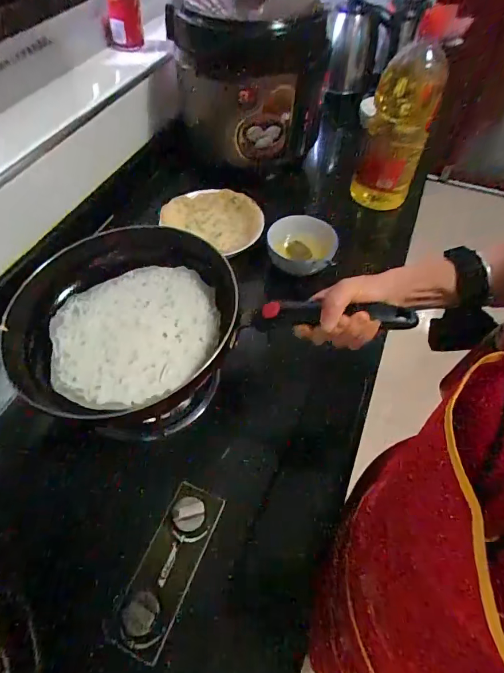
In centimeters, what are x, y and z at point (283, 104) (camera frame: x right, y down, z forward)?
(6.2, -45.9, 78.3)

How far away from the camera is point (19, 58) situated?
68.7 cm

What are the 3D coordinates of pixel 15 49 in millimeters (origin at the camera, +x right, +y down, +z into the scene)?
(-406, -492, 674)

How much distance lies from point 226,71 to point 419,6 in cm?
73.2

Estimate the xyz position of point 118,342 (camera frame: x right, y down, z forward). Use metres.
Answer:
(-0.175, 0.008, 0.523)

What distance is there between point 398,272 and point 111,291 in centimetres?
38.2

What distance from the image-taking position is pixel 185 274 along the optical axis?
1.869 feet

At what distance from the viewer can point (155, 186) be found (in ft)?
2.980

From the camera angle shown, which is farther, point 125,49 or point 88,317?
point 125,49

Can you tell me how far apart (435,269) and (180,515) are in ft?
1.271

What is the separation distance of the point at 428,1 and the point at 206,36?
858mm

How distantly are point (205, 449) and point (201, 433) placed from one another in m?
0.021

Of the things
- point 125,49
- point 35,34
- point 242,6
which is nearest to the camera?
point 35,34

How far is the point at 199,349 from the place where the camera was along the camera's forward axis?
0.502m

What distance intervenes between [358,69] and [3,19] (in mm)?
1081

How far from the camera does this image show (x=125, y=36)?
2.708 feet

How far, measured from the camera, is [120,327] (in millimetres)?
535

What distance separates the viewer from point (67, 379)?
1.613ft

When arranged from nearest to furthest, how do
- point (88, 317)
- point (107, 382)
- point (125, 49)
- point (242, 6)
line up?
point (107, 382) → point (88, 317) → point (242, 6) → point (125, 49)

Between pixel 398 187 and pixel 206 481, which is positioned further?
pixel 398 187

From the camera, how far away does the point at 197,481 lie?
19.21 inches

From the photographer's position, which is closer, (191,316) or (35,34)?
(191,316)

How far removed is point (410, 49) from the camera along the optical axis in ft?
2.328
